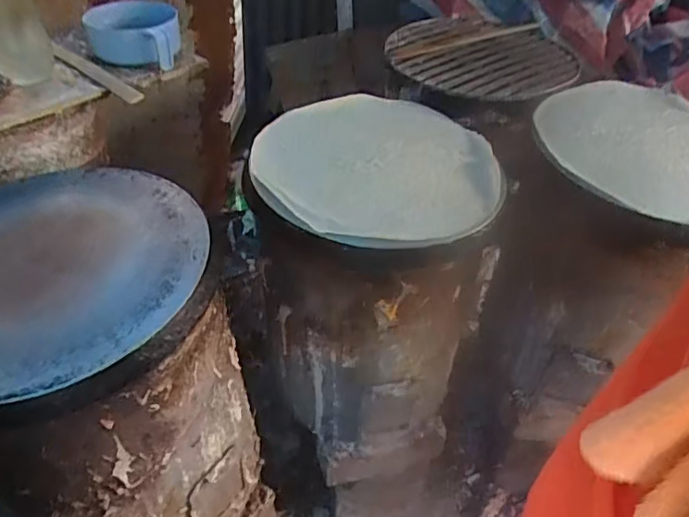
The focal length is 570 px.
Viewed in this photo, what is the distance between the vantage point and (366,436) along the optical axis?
1.03 m

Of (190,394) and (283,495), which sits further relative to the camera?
(283,495)

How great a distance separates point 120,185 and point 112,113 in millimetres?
652

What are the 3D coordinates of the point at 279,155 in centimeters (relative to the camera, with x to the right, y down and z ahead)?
(-9.2, -14.5, 80.8)

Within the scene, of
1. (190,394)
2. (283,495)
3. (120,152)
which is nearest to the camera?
(190,394)

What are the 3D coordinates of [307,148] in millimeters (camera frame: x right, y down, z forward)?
(-52, -156, 813)

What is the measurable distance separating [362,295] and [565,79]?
0.58 metres

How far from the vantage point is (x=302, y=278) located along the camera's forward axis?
805 mm

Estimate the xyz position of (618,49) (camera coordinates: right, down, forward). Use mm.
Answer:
(756, -577, 1537)

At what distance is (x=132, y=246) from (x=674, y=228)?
0.70 meters

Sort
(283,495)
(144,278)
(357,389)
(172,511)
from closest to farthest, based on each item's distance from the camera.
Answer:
1. (144,278)
2. (172,511)
3. (357,389)
4. (283,495)

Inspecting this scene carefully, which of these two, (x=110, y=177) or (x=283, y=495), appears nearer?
(x=110, y=177)

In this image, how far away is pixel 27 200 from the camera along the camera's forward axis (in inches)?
29.82

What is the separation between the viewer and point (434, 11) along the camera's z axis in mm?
1165

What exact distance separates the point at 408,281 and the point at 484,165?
21.7 cm

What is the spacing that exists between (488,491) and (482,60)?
95.0 cm

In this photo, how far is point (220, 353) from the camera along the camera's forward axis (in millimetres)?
780

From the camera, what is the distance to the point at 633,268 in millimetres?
825

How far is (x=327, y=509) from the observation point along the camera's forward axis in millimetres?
1303

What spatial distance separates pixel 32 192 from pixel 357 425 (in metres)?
0.63

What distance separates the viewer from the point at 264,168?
790 millimetres

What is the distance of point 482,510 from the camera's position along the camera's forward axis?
4.230 feet

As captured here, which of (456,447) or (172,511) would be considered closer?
(172,511)
